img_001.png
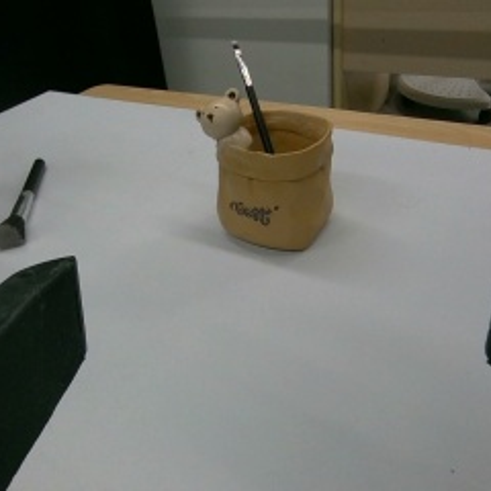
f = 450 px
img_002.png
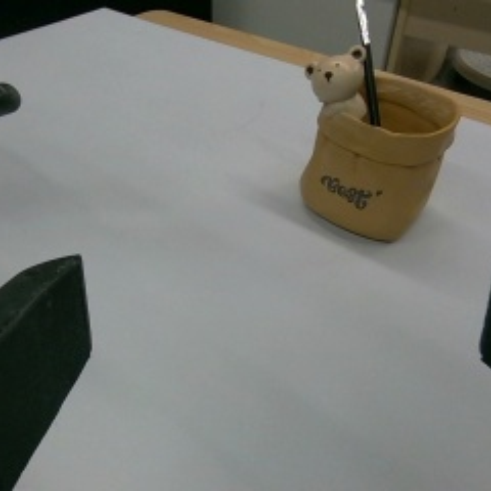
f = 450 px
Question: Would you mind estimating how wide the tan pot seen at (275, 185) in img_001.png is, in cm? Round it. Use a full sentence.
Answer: The width of the tan pot seen at (275, 185) in img_001.png is 7 centimeters.

